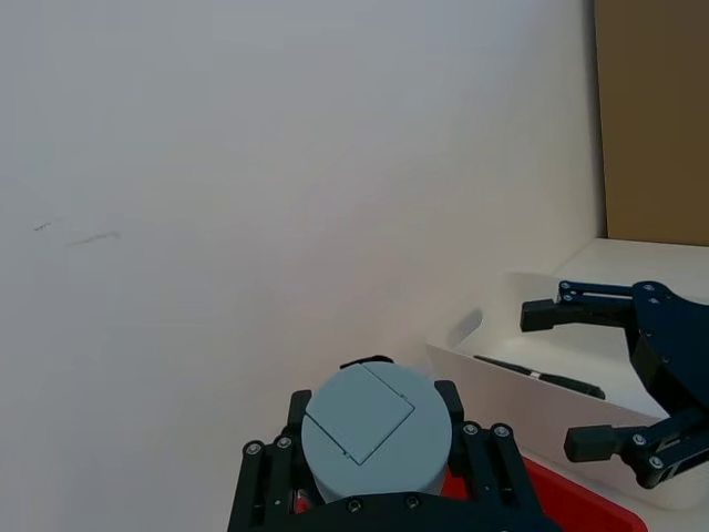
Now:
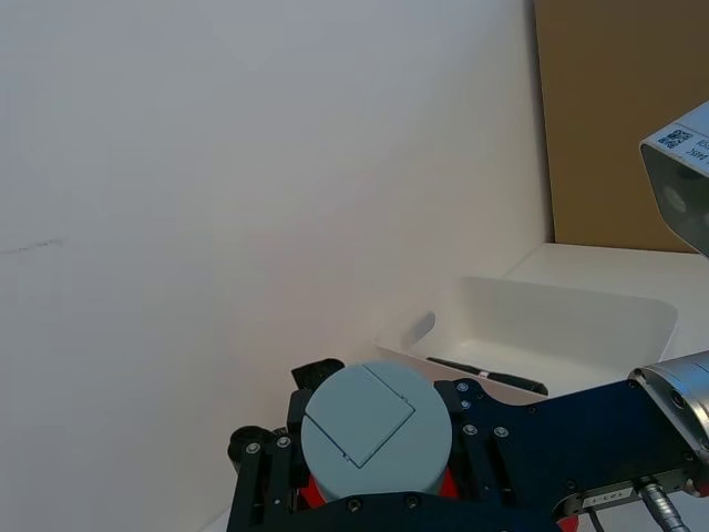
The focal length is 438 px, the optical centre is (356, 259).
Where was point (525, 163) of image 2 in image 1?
[577, 155]
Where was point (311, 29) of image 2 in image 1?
[361, 19]
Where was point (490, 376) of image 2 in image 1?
[542, 377]
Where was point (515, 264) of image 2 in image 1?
[564, 260]
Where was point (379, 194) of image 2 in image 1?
[426, 188]
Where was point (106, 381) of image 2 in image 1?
[160, 372]
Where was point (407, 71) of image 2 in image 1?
[456, 60]
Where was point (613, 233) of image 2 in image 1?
[672, 228]
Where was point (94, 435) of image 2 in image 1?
[149, 423]
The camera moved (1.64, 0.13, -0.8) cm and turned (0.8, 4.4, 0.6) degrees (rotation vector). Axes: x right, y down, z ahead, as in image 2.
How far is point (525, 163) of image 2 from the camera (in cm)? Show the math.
In image 1: (577, 155)
Lens distortion: small
With the camera's turn undone = (577, 155) rotated by (-0.8, -4.4, -0.6) degrees = (535, 163)
Shift in x = 535 − 525 = 10 px
Pixels from centre = 535 − 356 = 179 px
Depth = (focal length × move right − pixels from centre × move ahead) / shift = (438 × 1.64 − 179 × (-0.8)) / 10 = (718.32 − (-143.2)) / 10 = 861.52 / 10 = 86.2 cm
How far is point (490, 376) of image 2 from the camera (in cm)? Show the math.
In image 1: (542, 377)
Lens distortion: small
With the camera's turn undone = (542, 377) rotated by (-0.8, -4.4, -0.6) degrees = (505, 378)
Shift in x = 505 − 490 = 15 px
Pixels from centre = 505 − 356 = 149 px
Depth = (focal length × move right − pixels from centre × move ahead) / shift = (438 × 1.64 − 149 × (-0.8)) / 15 = (718.32 − (-119.2)) / 15 = 837.52 / 15 = 55.8 cm
